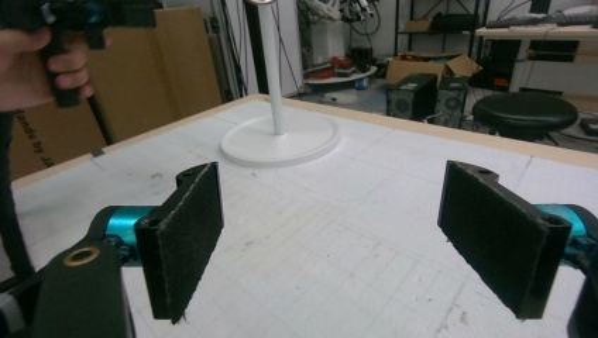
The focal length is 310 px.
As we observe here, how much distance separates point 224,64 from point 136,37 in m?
0.641

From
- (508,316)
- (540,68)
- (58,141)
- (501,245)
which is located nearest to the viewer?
(501,245)

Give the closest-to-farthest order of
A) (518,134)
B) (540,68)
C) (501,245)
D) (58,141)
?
(501,245) < (518,134) < (58,141) < (540,68)

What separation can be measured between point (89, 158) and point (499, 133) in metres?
1.226

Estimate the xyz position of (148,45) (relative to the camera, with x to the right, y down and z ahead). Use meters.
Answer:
(-0.842, -0.690, 1.711)

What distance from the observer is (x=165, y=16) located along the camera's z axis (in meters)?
1.756

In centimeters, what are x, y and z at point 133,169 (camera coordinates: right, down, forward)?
(-27.1, 0.2, 50.0)

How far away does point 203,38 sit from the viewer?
6.461ft

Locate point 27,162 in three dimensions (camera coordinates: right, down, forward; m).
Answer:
(-1.260, -0.027, 1.413)

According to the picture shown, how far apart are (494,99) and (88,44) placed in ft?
4.351

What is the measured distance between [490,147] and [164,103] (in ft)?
5.930

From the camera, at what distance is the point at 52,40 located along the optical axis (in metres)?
0.309

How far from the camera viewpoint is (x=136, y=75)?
1685 millimetres

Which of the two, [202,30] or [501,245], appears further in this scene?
[202,30]

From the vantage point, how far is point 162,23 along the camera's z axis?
174.4 cm

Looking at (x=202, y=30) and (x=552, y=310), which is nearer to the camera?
(x=552, y=310)

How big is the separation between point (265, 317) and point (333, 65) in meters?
3.100

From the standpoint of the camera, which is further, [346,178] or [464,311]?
[346,178]

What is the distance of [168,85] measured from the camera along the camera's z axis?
1.840 metres

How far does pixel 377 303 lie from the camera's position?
0.798 feet

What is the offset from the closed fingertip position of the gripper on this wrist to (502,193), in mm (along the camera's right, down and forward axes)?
(43, 0, -35)

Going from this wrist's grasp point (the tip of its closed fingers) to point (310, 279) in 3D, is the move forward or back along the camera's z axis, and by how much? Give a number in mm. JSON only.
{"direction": "forward", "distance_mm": 158}

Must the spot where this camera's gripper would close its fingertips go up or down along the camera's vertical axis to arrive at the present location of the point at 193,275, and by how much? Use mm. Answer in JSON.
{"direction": "down", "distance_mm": 22}

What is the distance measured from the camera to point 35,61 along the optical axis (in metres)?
0.322

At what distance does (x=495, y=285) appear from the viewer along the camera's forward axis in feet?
0.258

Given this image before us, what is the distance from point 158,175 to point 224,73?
1892 mm

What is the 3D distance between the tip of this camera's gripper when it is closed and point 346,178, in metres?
0.302
